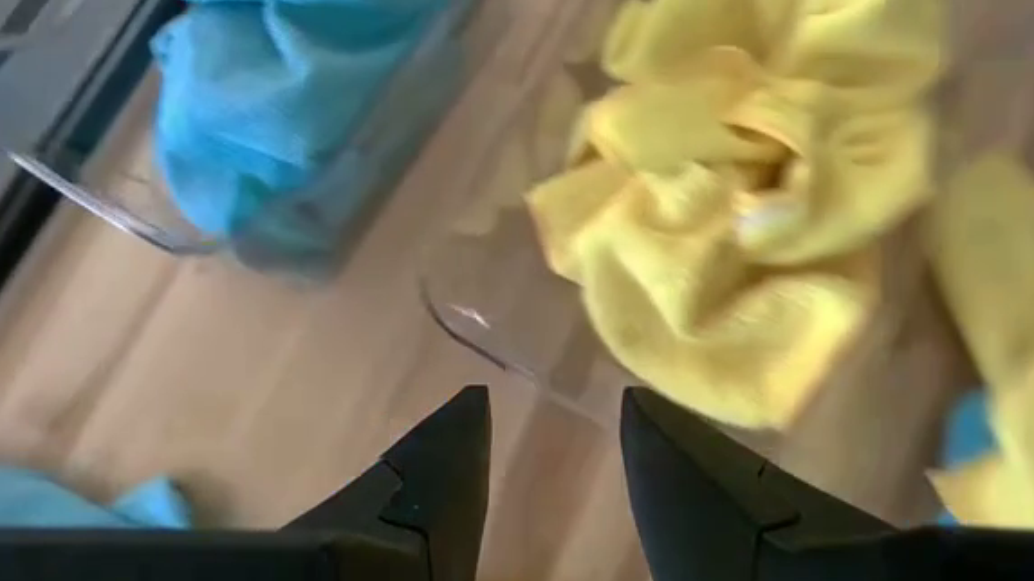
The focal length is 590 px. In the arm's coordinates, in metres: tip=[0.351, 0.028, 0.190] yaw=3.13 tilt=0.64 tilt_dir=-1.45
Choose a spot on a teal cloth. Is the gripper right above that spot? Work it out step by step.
Teal cloth: pixel (291, 60)
Where the gripper would land: (570, 461)
Offset right in the picture ≈ -0.113 m
Offset up in the picture ≈ 0.163 m
Picture right, in the arm's axes = (cos(yaw), sin(yaw)) = (cos(3.13), sin(3.13)) = (-1.000, 0.012)
Picture up, in the arm's axes = (-sin(yaw), cos(yaw)) = (-0.012, -1.000)
Move = offset right × picture right + offset up × picture up = -0.113 × (-1.000, 0.012) + 0.163 × (-0.012, -1.000) = (0.111, -0.164) m
Target = tip + move = (0.351, 0.028) + (0.111, -0.164) = (0.462, -0.136) m
Length of the move = √(0.111² + (-0.164)²) = 0.198 m
Lined up (within 0.02 m)? 0.198 ≥ 0.02, so no
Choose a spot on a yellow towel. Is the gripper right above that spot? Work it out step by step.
Yellow towel: pixel (744, 177)
Where the gripper would land: (570, 461)
Offset right in the picture ≈ 0.075 m
Offset up in the picture ≈ 0.111 m
Picture right, in the arm's axes = (cos(yaw), sin(yaw)) = (cos(3.13), sin(3.13)) = (-1.000, 0.012)
Picture up, in the arm's axes = (-sin(yaw), cos(yaw)) = (-0.012, -1.000)
Move = offset right × picture right + offset up × picture up = 0.075 × (-1.000, 0.012) + 0.111 × (-0.012, -1.000) = (-0.076, -0.110) m
Target = tip + move = (0.351, 0.028) + (-0.076, -0.110) = (0.275, -0.082) m
Length of the move = √((-0.076)² + (-0.110)²) = 0.134 m
Lined up (within 0.02 m)? 0.134 ≥ 0.02, so no
